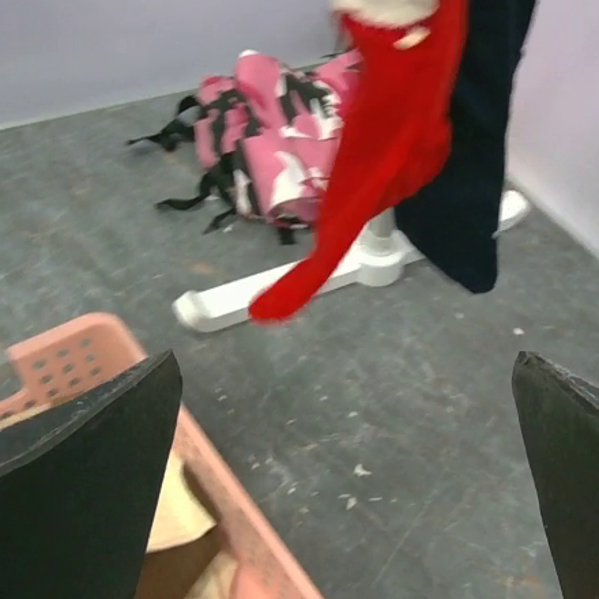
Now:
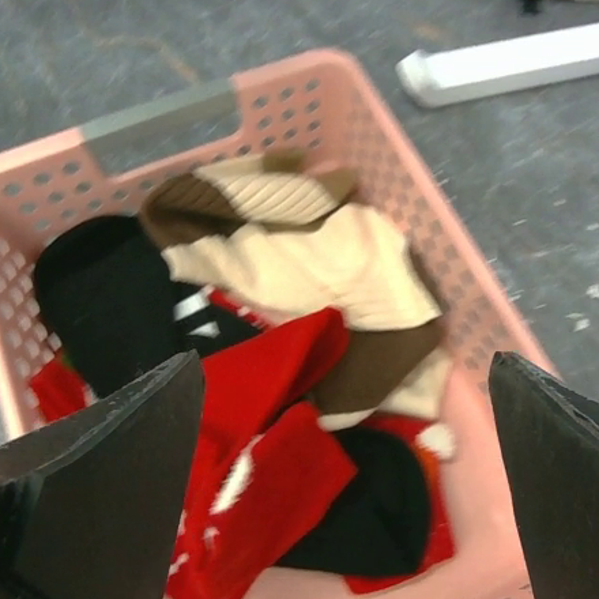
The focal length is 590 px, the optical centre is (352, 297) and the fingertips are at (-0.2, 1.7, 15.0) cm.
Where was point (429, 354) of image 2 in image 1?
[212, 561]
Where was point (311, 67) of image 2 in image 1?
[82, 330]
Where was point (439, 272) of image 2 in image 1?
[209, 487]
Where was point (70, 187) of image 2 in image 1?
out of view
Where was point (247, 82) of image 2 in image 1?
[23, 351]
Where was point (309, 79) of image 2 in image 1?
[82, 339]
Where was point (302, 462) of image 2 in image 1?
out of view
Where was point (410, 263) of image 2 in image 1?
[186, 481]
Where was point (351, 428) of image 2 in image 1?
out of view
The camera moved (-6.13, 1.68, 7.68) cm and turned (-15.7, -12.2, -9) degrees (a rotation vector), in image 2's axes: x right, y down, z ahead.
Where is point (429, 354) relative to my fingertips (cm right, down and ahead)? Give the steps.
In image 1: (212, 561)
Lens distortion: small
Without the rotation = (212, 561) rotated by (15.7, 12.2, 9) degrees = (322, 367)
Parallax in x = 322 − 429 = -107 px
Pixels from centre = 322 − 352 = -30 px
Depth = (focal length × move right − pixels from centre × move ahead) ÷ parallax = (590 × (-6.13) − (-30) × 7.68) ÷ (-107) = (-3616.7 − (-230.4)) ÷ (-107) = -3386.3 ÷ (-107) = 31.6 cm
Right of the camera = (x − centre x) × depth ÷ focal length = (429 − 352) × 31.6 ÷ 590 = 4.1 cm
Down from the camera = (y − centre y) × depth ÷ focal length = (354 − 297) × 31.6 ÷ 590 = 3.1 cm
From the fingertips = (right, down, depth) − fingertips = (4.1, 3.1, 31.6) − (-0.2, 1.7, 15.0) = (4.3, 1.4, 16.6) cm
Between the fingers? no
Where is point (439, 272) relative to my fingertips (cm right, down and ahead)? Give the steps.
In image 1: (209, 487)
Lens distortion: small
Without the rotation = (209, 487) rotated by (15.7, 12.2, 9) degrees = (327, 303)
Parallax in x = 327 − 439 = -112 px
Pixels from centre = 327 − 352 = -25 px
Depth = (focal length × move right − pixels from centre × move ahead) ÷ parallax = (590 × (-6.13) − (-25) × 7.68) ÷ (-112) = (-3616.7 − (-192)) ÷ (-112) = -3424.7 ÷ (-112) = 30.6 cm
Right of the camera = (x − centre x) × depth ÷ focal length = (439 − 352) × 30.6 ÷ 590 = 4.5 cm
Down from the camera = (y − centre y) × depth ÷ focal length = (272 − 297) × 30.6 ÷ 590 = -1.3 cm
From the fingertips = (right, down, depth) − fingertips = (4.5, -1.3, 30.6) − (-0.2, 1.7, 15.0) = (4.7, -3.0, 15.6) cm
Between the fingers? no
